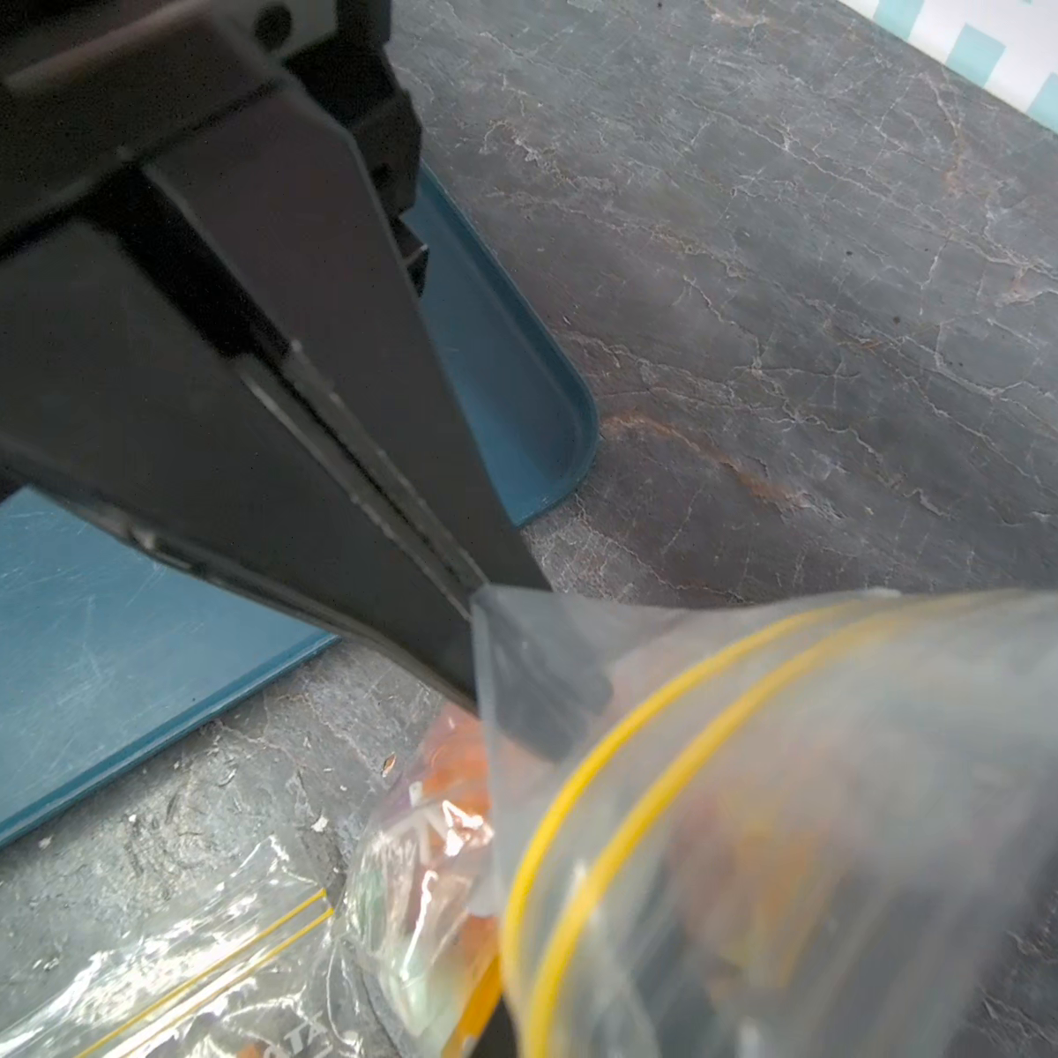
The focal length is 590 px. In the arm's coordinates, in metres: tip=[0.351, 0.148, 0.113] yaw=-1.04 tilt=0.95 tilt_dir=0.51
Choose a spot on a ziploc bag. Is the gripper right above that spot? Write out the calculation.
Ziploc bag: pixel (233, 979)
Where the gripper would land: (583, 851)
Gap right in the picture ≈ -0.100 m
Gap up in the picture ≈ -0.030 m
Picture right, in the arm's axes = (cos(yaw), sin(yaw)) = (cos(-1.04), sin(-1.04)) = (0.506, -0.862)
Picture up, in the arm's axes = (-sin(yaw), cos(yaw)) = (0.862, 0.506)
Move = gap right × picture right + gap up × picture up = -0.100 × (0.506, -0.862) + (-0.030) × (0.862, 0.506) = (-0.076, 0.071) m
New position = tip + move = (0.351, 0.148) + (-0.076, 0.071) = (0.275, 0.219) m
Distance to move = √((-0.076)² + 0.071²) = 0.104 m
Lined up (within 0.02 m)? 0.104 ≥ 0.02, so no
